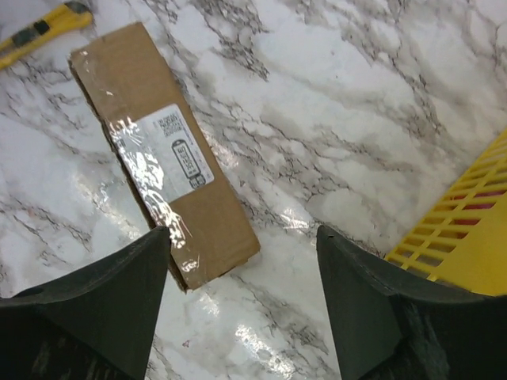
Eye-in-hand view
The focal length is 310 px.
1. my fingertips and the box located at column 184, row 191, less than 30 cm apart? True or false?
True
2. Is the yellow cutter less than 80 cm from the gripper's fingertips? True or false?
True
